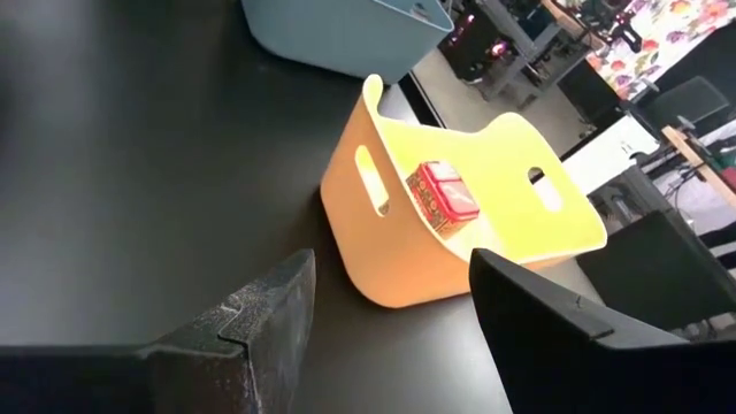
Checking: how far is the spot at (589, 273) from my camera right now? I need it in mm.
The spot at (589, 273) sits about 2282 millimetres away.

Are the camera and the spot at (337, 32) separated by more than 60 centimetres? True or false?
False

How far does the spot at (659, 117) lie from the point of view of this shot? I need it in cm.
It's about 350.0 centimetres away.

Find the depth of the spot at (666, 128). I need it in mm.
It's 2153 millimetres away.

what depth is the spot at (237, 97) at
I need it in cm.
About 38.4 centimetres from the camera.

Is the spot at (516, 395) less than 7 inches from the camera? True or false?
True

